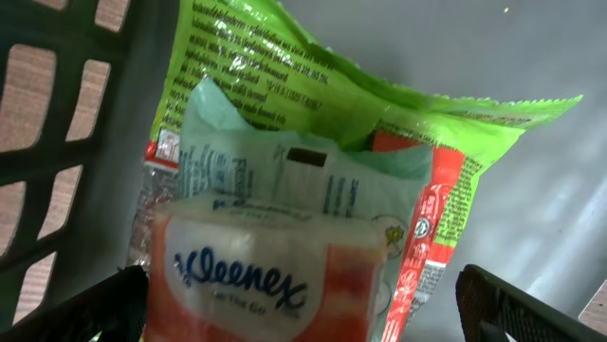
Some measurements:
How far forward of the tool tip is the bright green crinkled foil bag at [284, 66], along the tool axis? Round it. approx. 3 cm
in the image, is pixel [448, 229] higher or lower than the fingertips higher
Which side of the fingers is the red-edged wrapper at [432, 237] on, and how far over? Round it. right 5 cm
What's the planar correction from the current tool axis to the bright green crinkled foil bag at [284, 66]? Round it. left 1 cm, then up 6 cm
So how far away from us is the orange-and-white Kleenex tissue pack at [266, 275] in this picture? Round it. approx. 7 cm
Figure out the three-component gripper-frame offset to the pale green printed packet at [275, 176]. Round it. left 1 cm, then up 3 cm, then forward 0 cm
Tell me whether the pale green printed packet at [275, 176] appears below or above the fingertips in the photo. above
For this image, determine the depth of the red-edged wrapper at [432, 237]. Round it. approx. 12 cm
